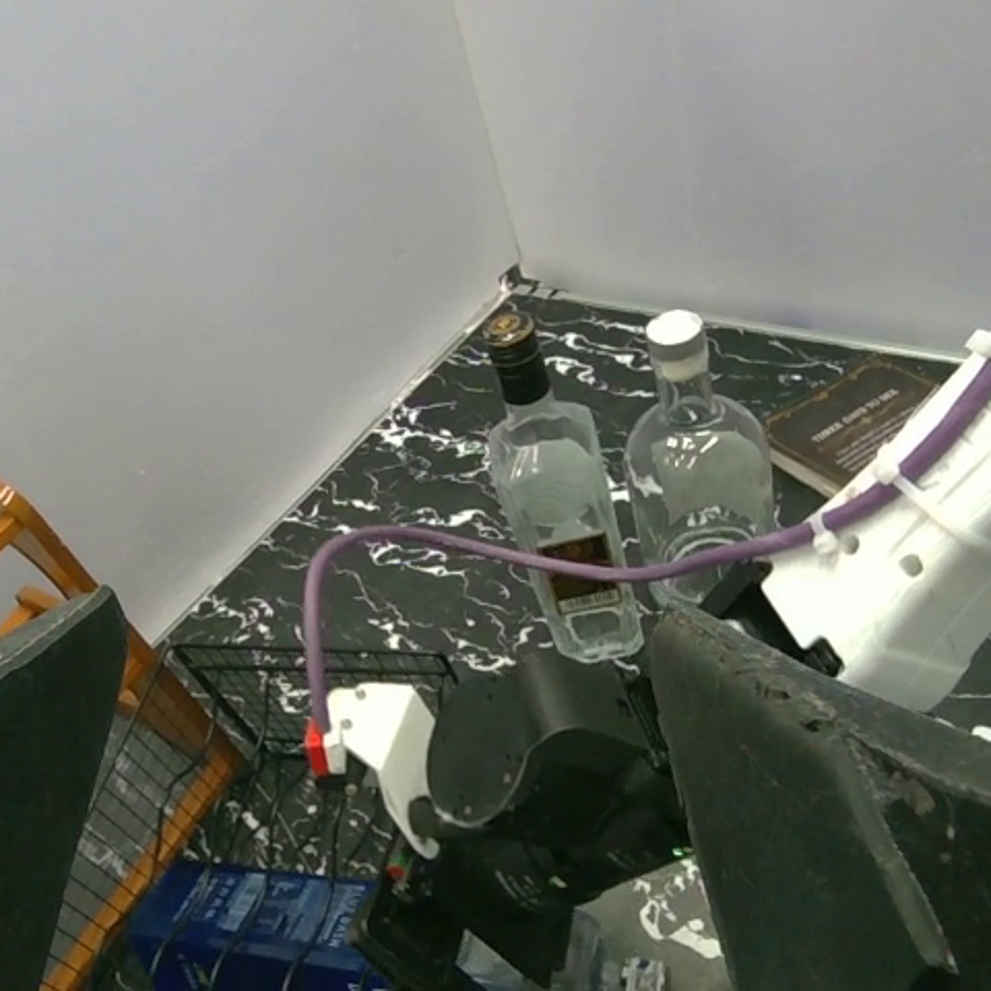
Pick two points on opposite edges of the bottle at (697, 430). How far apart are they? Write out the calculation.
True size ≈ 7.9 cm
Opposite edges: (629, 445), (754, 418)
Apparent size = √((754 − 629)² + (445 − 418)²) = 128 px
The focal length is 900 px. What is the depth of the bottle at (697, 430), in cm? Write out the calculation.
Depth = focal length × true size ÷ apparent size = 900 × 7.9 ÷ 128 = 55.5 cm
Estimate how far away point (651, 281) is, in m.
0.97
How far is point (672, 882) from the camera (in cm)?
52.7
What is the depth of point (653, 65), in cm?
79.0
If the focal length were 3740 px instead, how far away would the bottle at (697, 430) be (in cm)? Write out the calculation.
Depth = focal length × true size ÷ apparent size = 3740 × 7.9 ÷ 128 = 230.8 cm
